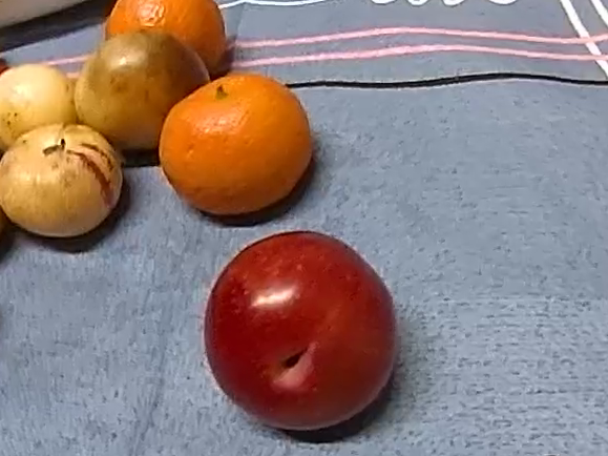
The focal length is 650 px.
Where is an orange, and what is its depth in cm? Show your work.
Location: (232, 144)
Endpoints: (169, 180), (305, 112)
Apparent span = √((305 − 169)² + (180 − 112)²) = 152 px
True span ≈ 4.3 cm
Depth = focal length × true span / apparent span = 650 × 4.3 / 152 = 18.4 cm
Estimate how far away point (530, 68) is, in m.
0.202
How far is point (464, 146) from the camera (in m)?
0.190
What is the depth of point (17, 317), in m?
0.182
